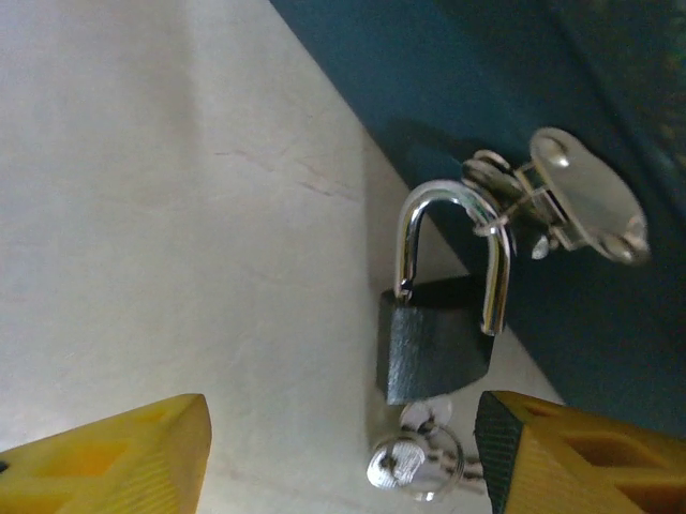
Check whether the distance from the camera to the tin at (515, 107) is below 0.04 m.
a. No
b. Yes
a
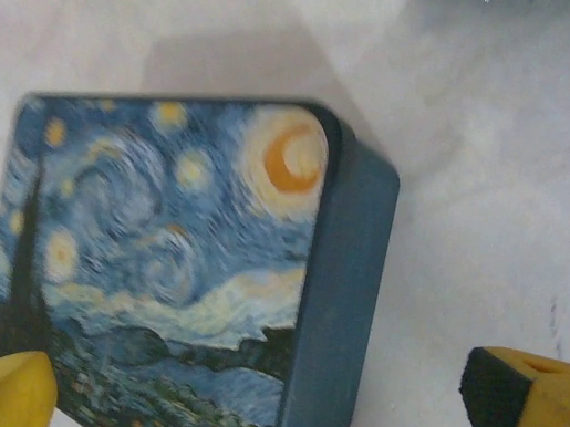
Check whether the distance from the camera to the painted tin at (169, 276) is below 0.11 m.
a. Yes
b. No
b
